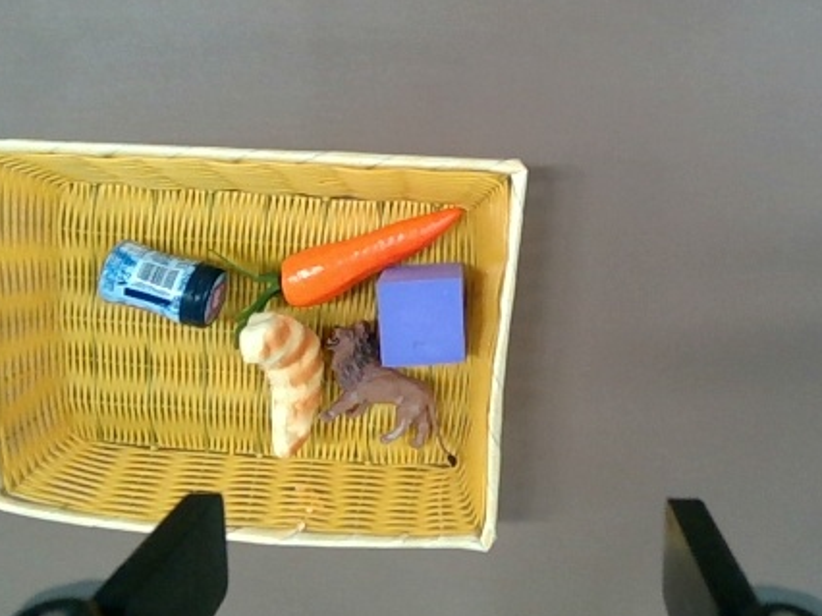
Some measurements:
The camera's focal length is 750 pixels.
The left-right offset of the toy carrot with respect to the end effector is 4.7 in left.
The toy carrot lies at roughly 21.6 in from the camera.
